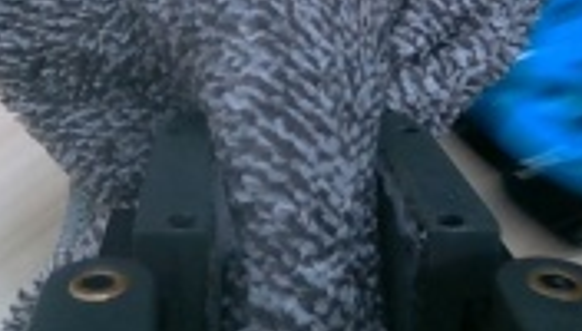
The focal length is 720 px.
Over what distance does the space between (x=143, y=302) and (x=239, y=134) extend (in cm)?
2.7

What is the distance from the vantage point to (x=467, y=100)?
0.110 meters

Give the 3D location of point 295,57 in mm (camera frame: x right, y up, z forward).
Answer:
(0, 13, 89)

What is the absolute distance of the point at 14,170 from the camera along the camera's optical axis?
0.189m

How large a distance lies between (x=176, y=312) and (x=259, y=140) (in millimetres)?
23

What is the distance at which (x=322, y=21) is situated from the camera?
0.092 m

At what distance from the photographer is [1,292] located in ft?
0.566

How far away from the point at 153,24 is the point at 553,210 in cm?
8.0

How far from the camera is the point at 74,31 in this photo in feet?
0.329

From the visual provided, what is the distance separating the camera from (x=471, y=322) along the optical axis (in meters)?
0.077

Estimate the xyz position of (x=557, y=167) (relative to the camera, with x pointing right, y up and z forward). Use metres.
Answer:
(0.046, 0.000, 0.130)

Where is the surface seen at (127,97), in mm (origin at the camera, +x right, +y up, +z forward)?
(-25, 10, 106)

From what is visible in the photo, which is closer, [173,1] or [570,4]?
[173,1]

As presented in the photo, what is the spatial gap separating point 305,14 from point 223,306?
0.125 ft

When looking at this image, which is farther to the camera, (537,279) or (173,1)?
(173,1)

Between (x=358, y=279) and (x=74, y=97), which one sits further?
(x=74, y=97)

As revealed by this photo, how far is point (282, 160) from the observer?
0.084m

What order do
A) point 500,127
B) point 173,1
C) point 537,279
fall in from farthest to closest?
1. point 500,127
2. point 173,1
3. point 537,279

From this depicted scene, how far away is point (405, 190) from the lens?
82 millimetres

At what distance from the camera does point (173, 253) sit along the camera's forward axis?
2.82 inches

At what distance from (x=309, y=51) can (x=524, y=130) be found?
0.054 meters

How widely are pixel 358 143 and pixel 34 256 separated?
119 mm

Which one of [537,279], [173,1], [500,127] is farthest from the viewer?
[500,127]
